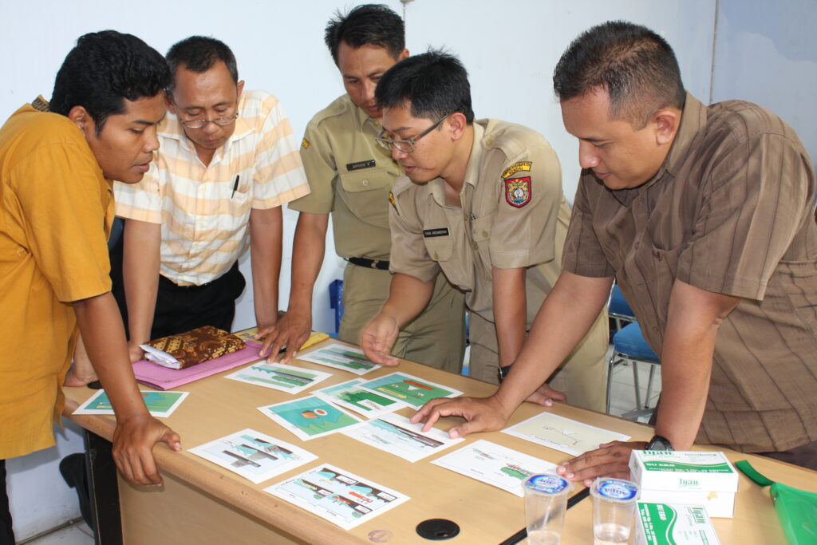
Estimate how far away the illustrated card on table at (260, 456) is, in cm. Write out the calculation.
Endpoints: (187, 450), (316, 458)
Real size ≈ 27.3 cm
Size in pixels = sqrt((316 - 187)^2 + (458 - 450)^2) = 129 px
Focal length ≈ 710 px
Distance = focal length * real size / size in pixels = 710 * 27.3 / 129 = 150.3 cm
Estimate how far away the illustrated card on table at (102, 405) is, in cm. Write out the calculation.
Endpoints: (72, 413), (188, 392)
Real size ≈ 29.8 cm
Size in pixels = sqrt((188 - 72)^2 + (413 - 392)^2) = 118 px
Distance = focal length * real size / size in pixels = 710 * 29.8 / 118 = 179.3 cm
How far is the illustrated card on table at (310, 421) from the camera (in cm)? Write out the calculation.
Endpoints: (258, 408), (361, 420)
Real size ≈ 24.6 cm
Size in pixels = sqrt((361 - 258)^2 + (420 - 408)^2) = 104 px
Distance = focal length * real size / size in pixels = 710 * 24.6 / 104 = 167.9 cm
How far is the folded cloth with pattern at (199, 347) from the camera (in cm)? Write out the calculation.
Endpoints: (146, 359), (236, 335)
Real size ≈ 27.7 cm
Size in pixels = sqrt((236 - 146)^2 + (359 - 335)^2) = 93 px
Distance = focal length * real size / size in pixels = 710 * 27.7 / 93 = 211.5 cm
